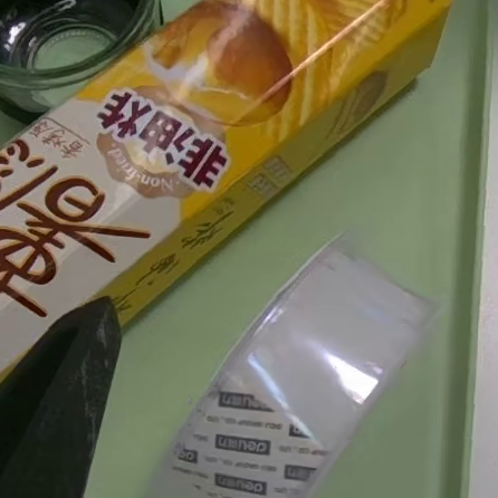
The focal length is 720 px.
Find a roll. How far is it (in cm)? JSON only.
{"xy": [289, 396], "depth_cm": 17.0}
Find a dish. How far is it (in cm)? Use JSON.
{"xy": [38, 12], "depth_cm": 28.3}
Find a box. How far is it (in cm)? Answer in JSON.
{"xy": [156, 163], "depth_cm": 22.3}
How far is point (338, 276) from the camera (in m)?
0.184
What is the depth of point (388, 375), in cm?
17.6
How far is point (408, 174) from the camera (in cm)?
29.3
